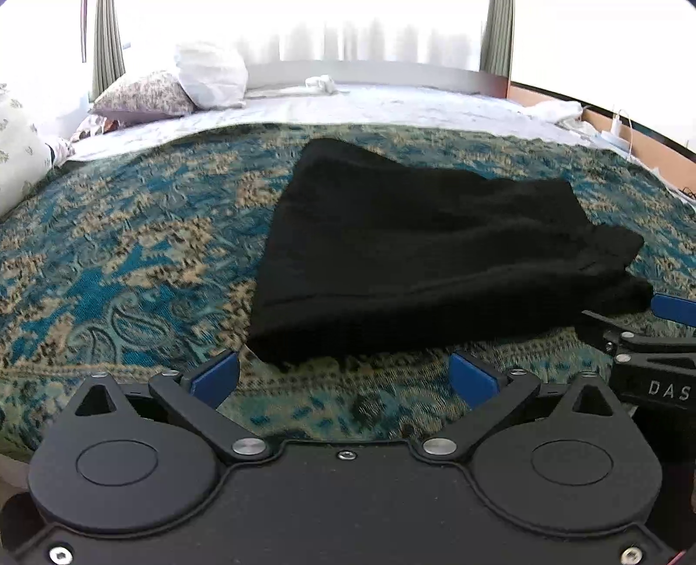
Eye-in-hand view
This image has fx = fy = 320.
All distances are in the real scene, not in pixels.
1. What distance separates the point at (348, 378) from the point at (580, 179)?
55.6 centimeters.
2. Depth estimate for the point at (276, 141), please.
52.5 centimeters.
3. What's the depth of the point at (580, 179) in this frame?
45.2 centimeters.
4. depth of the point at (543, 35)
102.5 centimeters.
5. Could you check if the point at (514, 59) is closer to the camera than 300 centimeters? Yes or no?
Yes.
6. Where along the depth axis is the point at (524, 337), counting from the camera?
17.6 centimeters.
